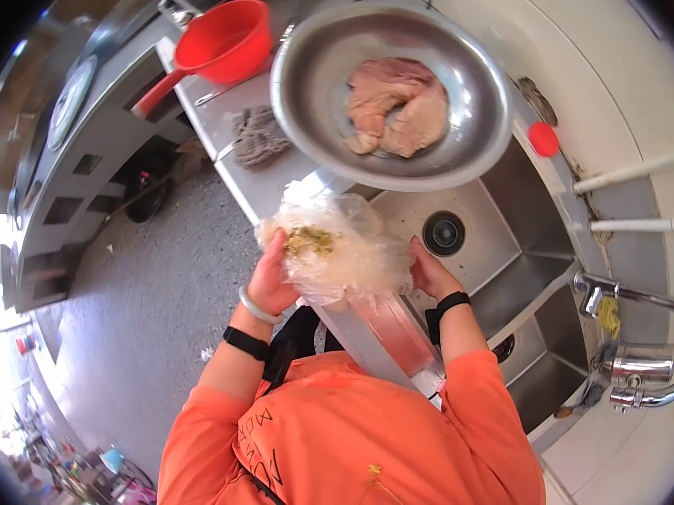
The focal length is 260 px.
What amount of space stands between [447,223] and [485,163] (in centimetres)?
31.4

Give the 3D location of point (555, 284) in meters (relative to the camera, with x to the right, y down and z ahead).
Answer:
(0.433, 0.057, 0.376)

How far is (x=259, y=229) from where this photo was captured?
1.115 ft

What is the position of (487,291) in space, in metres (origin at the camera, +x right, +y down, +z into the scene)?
(0.363, 0.090, 0.544)

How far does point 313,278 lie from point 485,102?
371mm

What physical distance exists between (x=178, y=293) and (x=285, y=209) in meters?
1.243

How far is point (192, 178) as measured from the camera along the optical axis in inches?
43.84

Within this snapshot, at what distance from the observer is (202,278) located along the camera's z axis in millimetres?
1195

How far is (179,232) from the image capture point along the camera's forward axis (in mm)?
1192

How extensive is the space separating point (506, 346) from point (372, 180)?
0.651m

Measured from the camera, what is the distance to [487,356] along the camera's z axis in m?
0.292

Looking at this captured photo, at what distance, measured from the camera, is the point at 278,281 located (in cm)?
33.4

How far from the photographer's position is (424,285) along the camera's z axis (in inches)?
18.76

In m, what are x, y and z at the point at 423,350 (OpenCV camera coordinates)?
(0.147, 0.165, 0.398)

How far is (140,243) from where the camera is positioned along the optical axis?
1265mm

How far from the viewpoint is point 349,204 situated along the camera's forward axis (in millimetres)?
378
